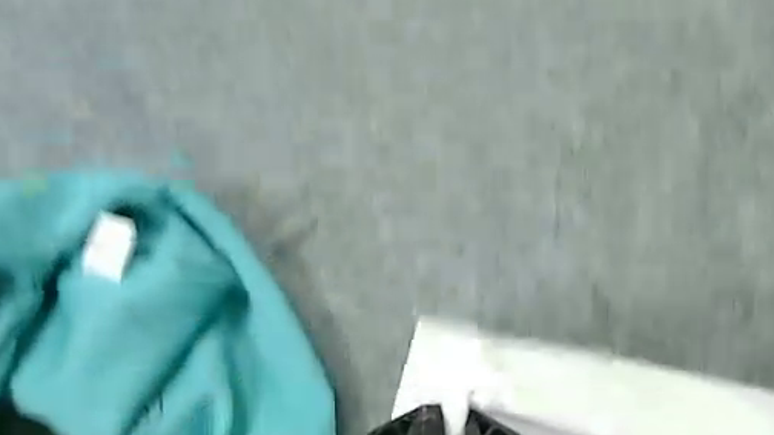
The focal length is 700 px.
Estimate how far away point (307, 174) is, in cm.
24.0
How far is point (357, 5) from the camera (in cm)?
24.9
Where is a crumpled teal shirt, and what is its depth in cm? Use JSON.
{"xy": [143, 337], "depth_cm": 20.3}
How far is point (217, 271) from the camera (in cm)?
21.4
